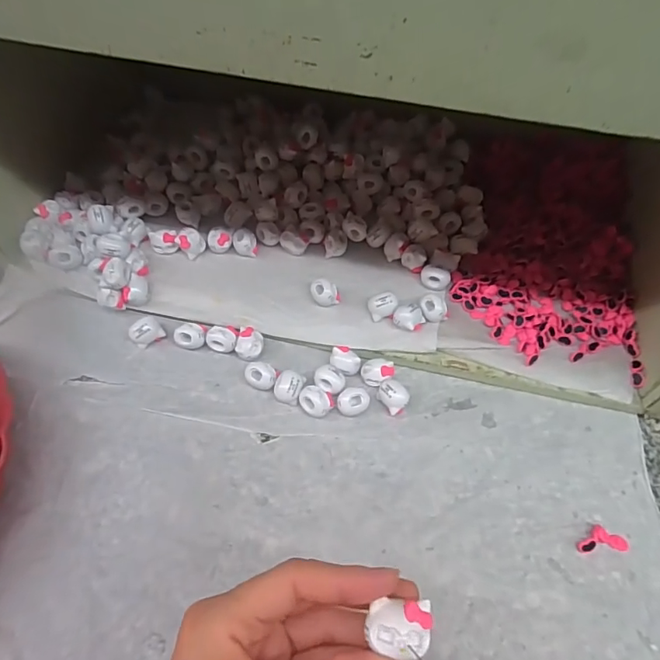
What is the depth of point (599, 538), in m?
0.325
